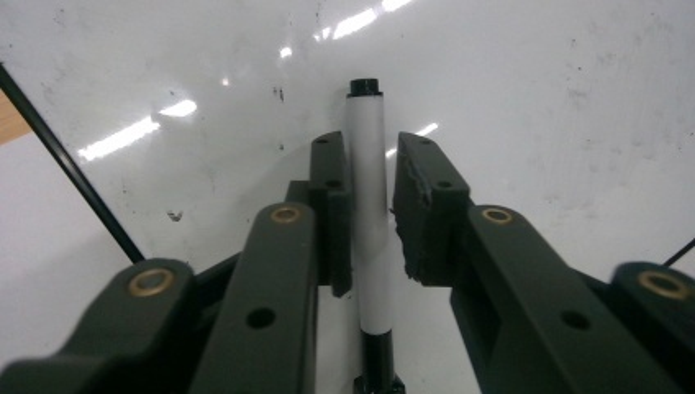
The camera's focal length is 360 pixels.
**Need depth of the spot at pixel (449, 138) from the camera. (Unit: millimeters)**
117

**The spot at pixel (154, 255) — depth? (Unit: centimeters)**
9.2

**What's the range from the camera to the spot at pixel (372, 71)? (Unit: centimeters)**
10.5

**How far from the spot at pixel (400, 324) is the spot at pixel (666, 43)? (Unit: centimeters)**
15.6

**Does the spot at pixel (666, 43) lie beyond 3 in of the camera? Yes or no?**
yes

